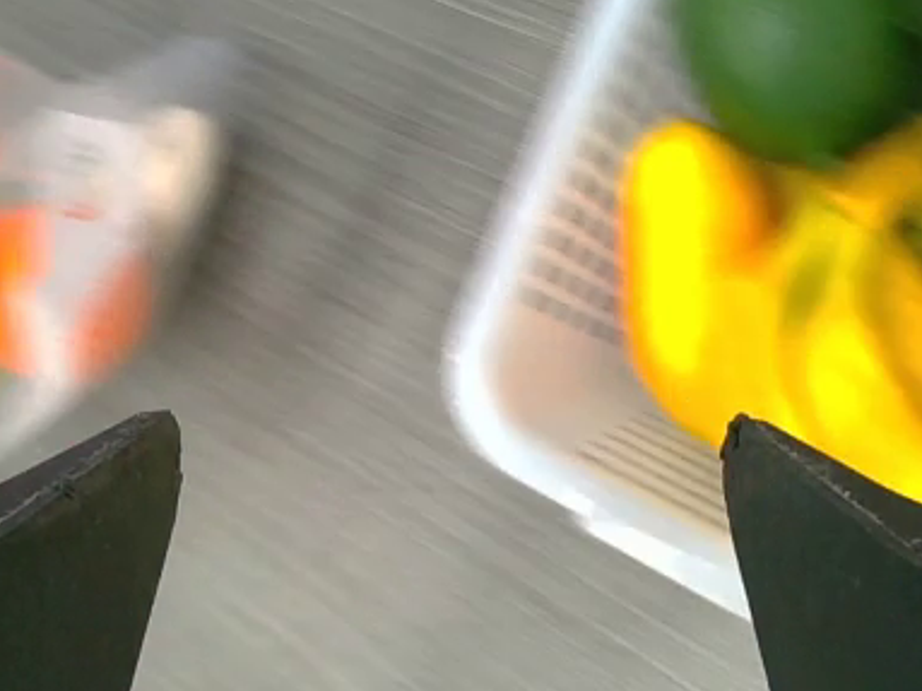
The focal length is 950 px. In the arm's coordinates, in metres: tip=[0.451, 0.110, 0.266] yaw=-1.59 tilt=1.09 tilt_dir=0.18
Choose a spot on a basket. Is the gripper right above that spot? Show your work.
Basket: pixel (547, 398)
Where the gripper would land: (630, 466)
Gap right in the image: about -0.029 m
Gap up in the image: about 0.022 m
Image right, in the arm's axes = (cos(yaw), sin(yaw)) = (cos(-1.59), sin(-1.59)) = (-0.019, -1.000)
Image up, in the arm's axes = (-sin(yaw), cos(yaw)) = (1.000, -0.019)
Move = gap right * image right + gap up * image up = -0.029 * (-0.019, -1.000) + 0.022 * (1.000, -0.019) = (0.023, 0.029) m
Target = tip + move = (0.451, 0.110) + (0.023, 0.029) = (0.474, 0.139) m
Distance to move = sqrt(0.023^2 + 0.029^2) = 0.037 m
Lined up (within 0.02 m)? 0.037 >= 0.02, so no
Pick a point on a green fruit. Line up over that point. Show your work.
Green fruit: pixel (793, 54)
Where the gripper would land: (630, 466)
Gap right in the image: about 0.055 m
Gap up in the image: about 0.113 m
Image right, in the arm's axes = (cos(yaw), sin(yaw)) = (cos(-1.59), sin(-1.59)) = (-0.019, -1.000)
Image up, in the arm's axes = (-sin(yaw), cos(yaw)) = (1.000, -0.019)
Move = gap right * image right + gap up * image up = 0.055 * (-0.019, -1.000) + 0.113 * (1.000, -0.019) = (0.112, -0.057) m
Target = tip + move = (0.451, 0.110) + (0.112, -0.057) = (0.563, 0.053) m
Distance to move = sqrt(0.112^2 + (-0.057)^2) = 0.126 m
Already lined up (within 0.02 m)? 0.126 >= 0.02, so no
